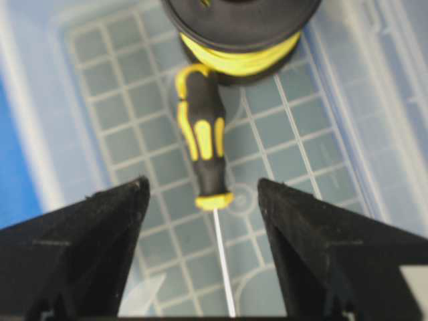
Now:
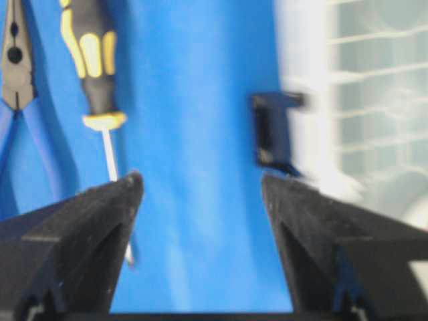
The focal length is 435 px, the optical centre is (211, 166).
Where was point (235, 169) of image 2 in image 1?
hidden
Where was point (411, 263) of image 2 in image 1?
on the gripper
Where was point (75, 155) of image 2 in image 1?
out of view
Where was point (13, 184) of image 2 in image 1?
out of view
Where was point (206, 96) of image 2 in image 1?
hidden
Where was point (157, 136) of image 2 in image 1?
hidden
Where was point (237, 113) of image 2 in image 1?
hidden
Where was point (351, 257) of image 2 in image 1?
on the gripper
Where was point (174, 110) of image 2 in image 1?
hidden
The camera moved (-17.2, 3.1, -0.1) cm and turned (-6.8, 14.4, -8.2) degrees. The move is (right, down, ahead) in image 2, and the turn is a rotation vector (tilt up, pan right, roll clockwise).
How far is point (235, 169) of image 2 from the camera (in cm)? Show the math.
Same point in image 1: hidden, so can't triangulate
Depth by eye ≈ 28.2 cm
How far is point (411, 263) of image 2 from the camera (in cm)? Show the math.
Same point in image 1: it moves with the camera, so can't triangulate
Depth by eye ≈ 8.0 cm
